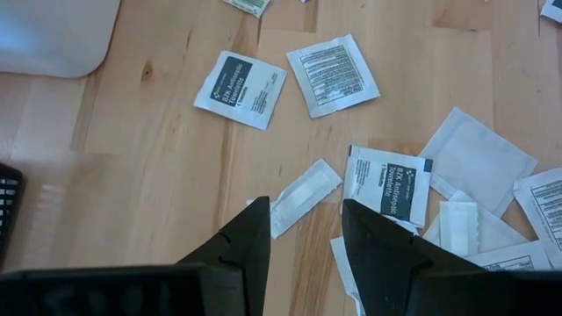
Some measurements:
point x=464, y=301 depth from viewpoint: 1.8 inches
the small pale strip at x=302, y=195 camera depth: 7.6 inches
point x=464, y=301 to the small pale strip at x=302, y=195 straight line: 5.9 inches
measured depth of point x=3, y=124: 8.5 inches
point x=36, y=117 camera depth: 8.5 inches
